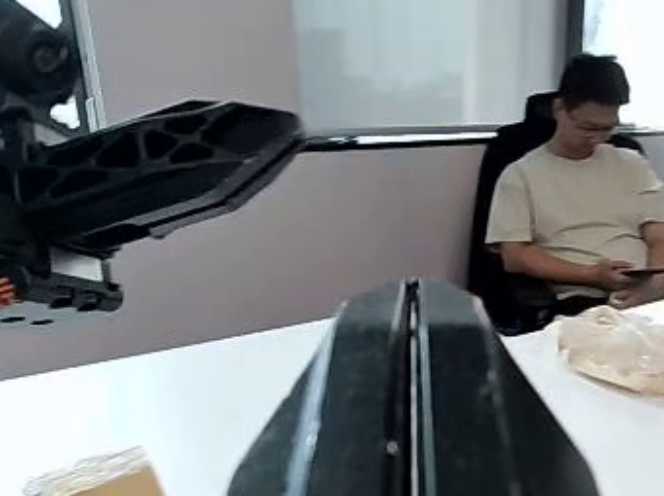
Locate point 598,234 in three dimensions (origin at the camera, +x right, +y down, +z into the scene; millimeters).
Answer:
(658, -35, 1380)

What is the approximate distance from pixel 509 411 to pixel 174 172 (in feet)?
0.446

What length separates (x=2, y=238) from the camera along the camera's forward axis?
181 mm

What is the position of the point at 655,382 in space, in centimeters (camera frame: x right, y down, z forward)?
(36.8, 15.4, 62.4)

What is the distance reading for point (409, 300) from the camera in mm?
86

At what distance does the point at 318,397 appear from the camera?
68 mm

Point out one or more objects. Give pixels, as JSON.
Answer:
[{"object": "clear bag", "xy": [633, 351]}]

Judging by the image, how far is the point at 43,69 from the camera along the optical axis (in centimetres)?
22.9

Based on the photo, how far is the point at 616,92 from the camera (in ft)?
4.277

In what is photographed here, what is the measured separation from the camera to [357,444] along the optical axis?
0.203ft

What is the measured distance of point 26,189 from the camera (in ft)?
0.630

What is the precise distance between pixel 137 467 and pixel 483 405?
201 mm

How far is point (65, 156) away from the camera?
0.623ft
